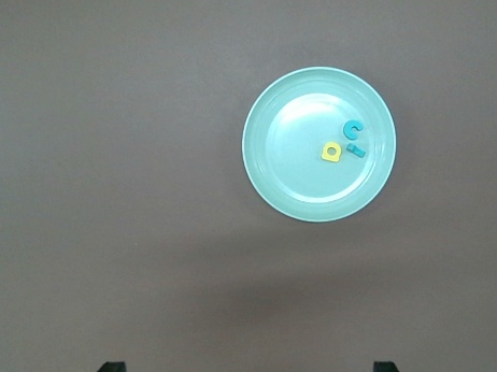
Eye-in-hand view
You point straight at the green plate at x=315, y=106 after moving 5.9 cm to the right and 16.7 cm up.
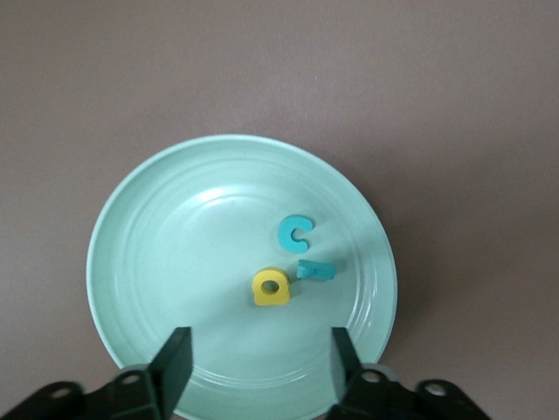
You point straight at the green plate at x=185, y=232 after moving 5.5 cm to the left and 4.4 cm up.
